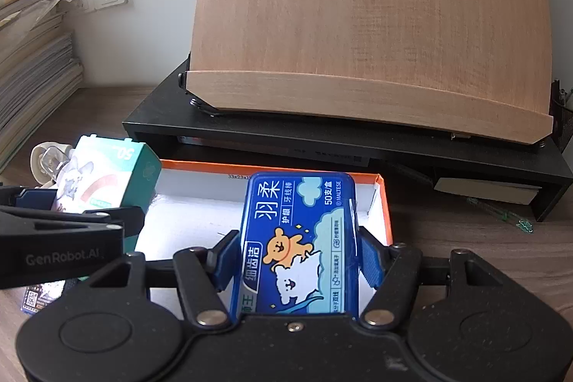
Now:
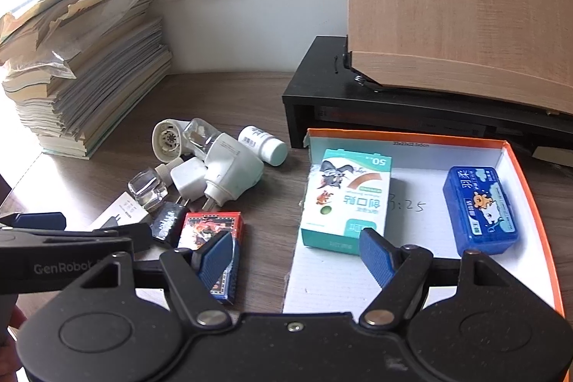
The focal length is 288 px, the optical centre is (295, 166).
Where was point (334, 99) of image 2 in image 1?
[166, 127]
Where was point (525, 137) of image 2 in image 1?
[428, 164]
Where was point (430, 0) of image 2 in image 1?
[289, 1]
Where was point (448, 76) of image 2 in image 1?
[298, 94]
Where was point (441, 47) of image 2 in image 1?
[297, 58]
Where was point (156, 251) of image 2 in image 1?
hidden
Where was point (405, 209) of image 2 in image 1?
hidden
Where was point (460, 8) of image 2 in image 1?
[329, 6]
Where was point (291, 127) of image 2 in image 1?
hidden
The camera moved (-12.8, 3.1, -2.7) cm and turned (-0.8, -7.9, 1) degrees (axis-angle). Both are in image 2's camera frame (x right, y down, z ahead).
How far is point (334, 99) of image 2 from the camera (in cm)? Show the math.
In image 1: (166, 127)
Lens distortion: too large to triangulate
Depth by eye ~ 29.3 cm
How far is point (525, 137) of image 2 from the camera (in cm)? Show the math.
In image 1: (428, 164)
Lens distortion: too large to triangulate
Depth by eye ~ 29.7 cm
